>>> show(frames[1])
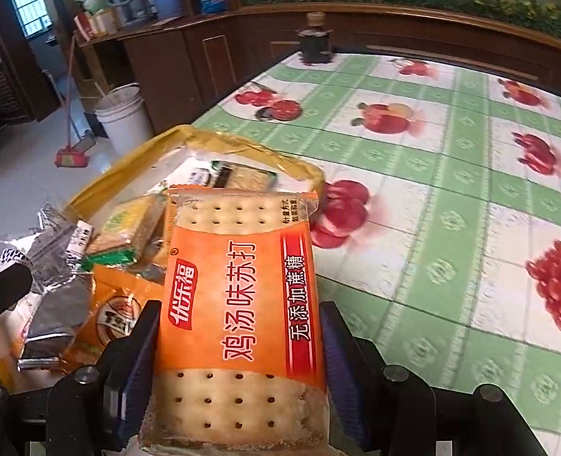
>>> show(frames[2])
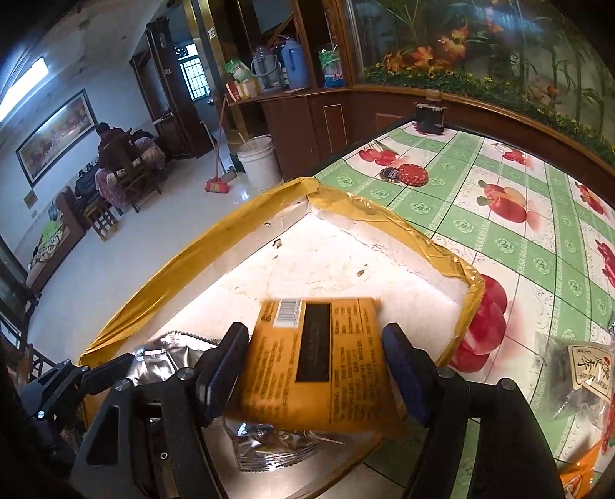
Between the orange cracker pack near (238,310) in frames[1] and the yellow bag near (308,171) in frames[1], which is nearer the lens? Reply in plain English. Pretty sure it's the orange cracker pack.
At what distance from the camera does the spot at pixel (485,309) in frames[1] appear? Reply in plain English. Approximately 8.3 inches.
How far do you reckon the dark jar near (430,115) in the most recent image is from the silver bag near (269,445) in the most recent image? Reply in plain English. Looks like 20.4 inches.
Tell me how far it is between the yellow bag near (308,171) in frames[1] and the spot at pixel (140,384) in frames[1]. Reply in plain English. They're about 9.4 inches apart.
